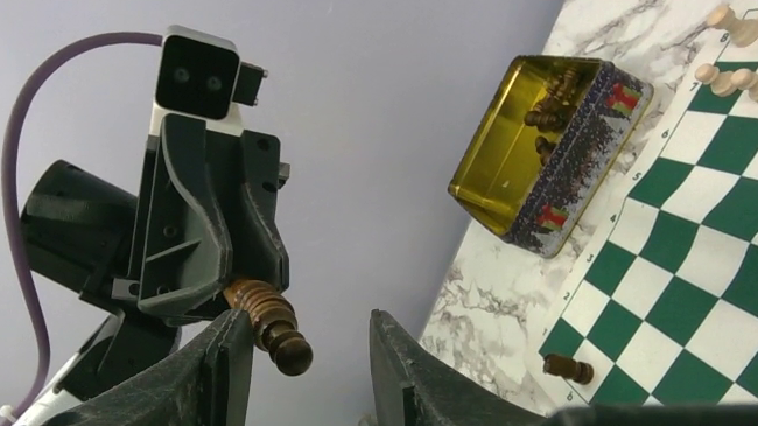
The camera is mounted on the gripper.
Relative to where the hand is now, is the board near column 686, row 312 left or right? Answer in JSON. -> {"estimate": "right"}
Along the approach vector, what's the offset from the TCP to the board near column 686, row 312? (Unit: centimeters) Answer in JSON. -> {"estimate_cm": 9.9}
